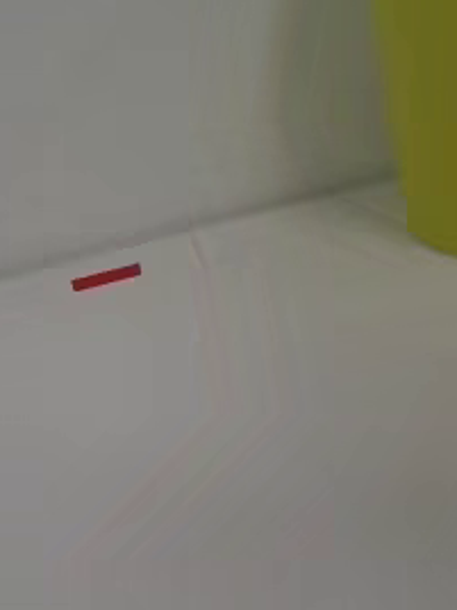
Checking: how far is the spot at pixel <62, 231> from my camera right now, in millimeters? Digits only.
617
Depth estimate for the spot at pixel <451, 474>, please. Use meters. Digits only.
0.369
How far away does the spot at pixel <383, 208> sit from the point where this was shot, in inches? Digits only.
24.1
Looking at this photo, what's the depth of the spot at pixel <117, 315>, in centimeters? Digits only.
54.6
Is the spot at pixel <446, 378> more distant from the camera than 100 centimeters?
No
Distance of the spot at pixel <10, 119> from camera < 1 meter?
Yes
